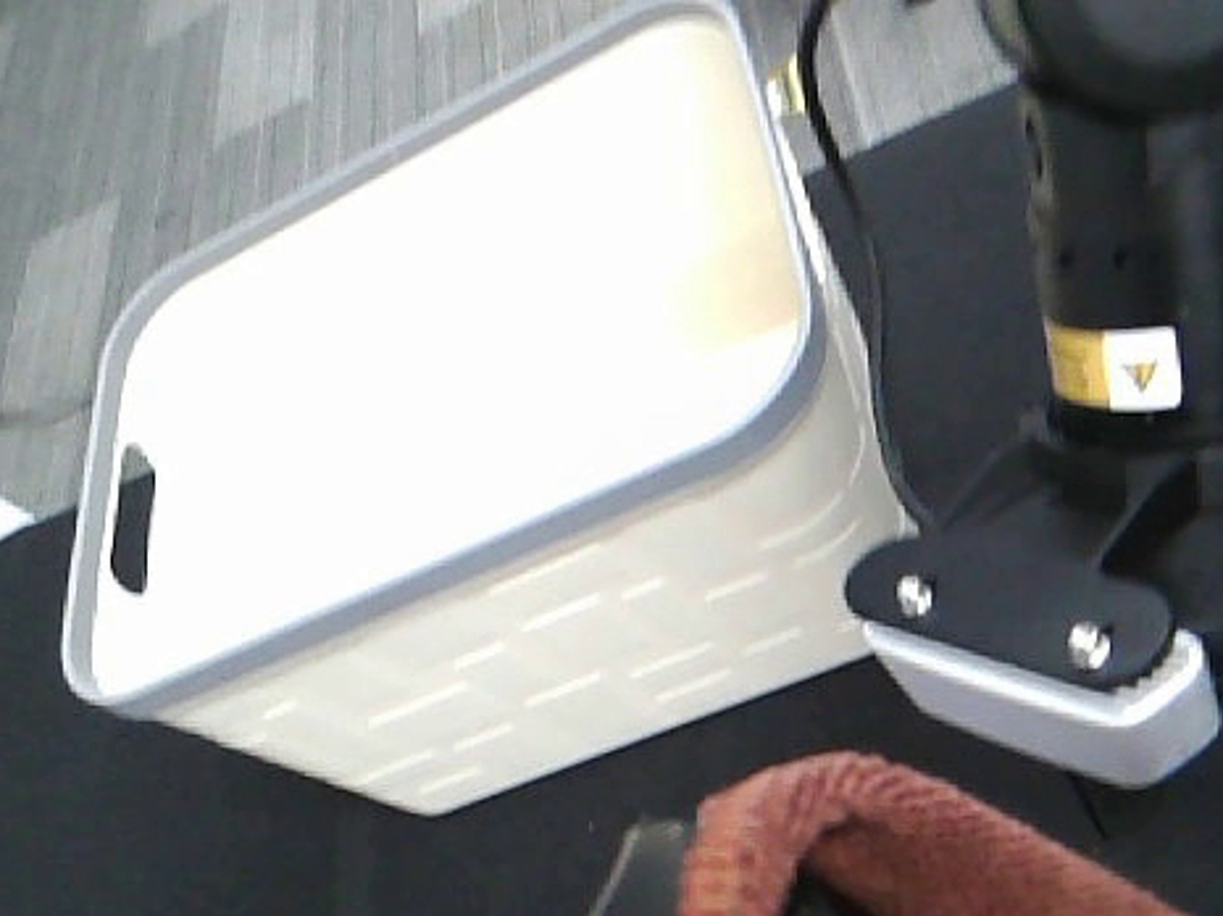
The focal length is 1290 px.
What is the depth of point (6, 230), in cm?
290.1
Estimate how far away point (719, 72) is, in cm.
60.0
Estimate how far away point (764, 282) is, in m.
0.708
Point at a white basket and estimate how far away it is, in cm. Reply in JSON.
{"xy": [524, 606], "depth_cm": 52.9}
